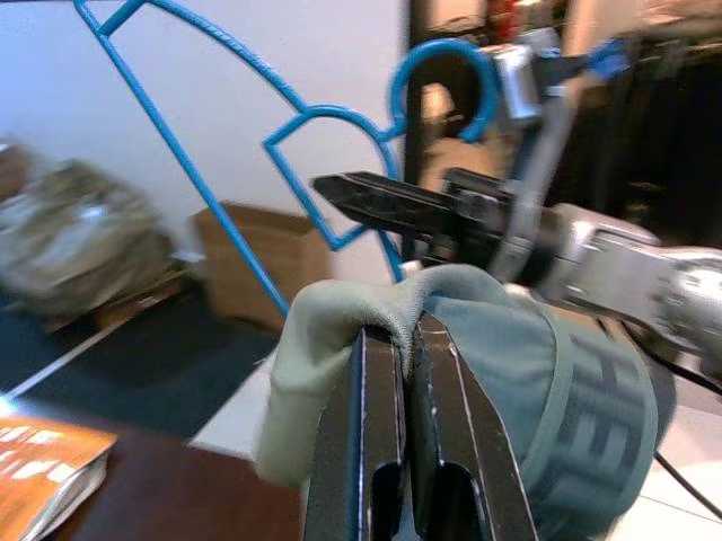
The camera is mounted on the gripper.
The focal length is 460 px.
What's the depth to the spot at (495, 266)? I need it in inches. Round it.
10 in

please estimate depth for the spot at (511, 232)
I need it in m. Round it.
0.25 m

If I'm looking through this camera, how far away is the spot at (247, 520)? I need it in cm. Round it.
35 cm

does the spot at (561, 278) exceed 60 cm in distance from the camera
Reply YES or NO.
NO

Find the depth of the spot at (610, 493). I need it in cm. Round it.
13 cm

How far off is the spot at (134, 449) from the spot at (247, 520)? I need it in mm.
127 mm

